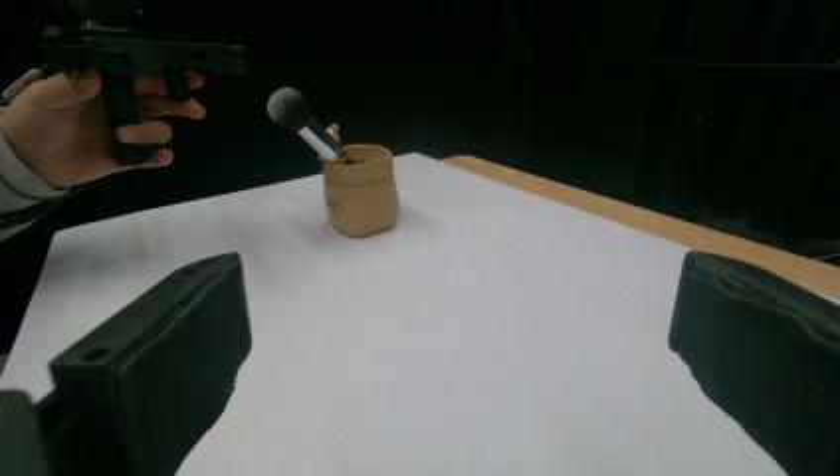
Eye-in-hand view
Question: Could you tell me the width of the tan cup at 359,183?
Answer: approx. 0.070 m

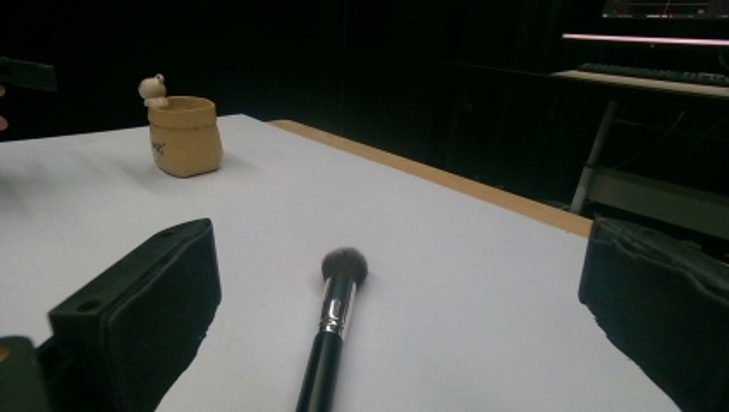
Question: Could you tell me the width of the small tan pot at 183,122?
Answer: approx. 0.072 m

